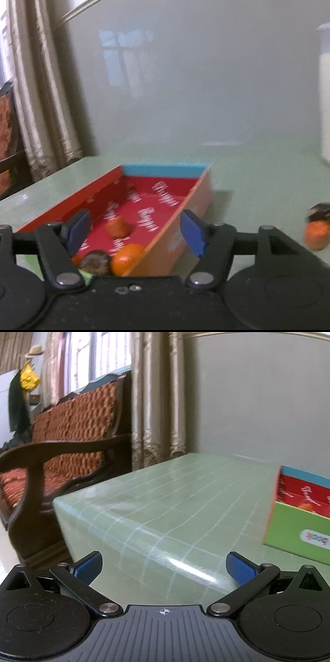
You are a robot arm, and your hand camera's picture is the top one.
Edge to edge, how wide is the reddish-orange fruit at (118, 226), in centimeters? Digits only.
3.3
Could you estimate how far the reddish fruit at (317, 234) is from the camera, in centimeters? Digits only.
16.4
Checking: how far is the reddish fruit at (317, 234) from the red-lined box at (165, 169), in centimeters? Digits only.
24.6
Give the depth of the reddish-orange fruit at (118, 226) relative to the camera. (Unit: centimeters) Digits only.
28.9
How much distance lies between the reddish-orange fruit at (118, 226) and the dark brown fruit at (96, 262), point to point, in centimeters? Digits only.
8.2
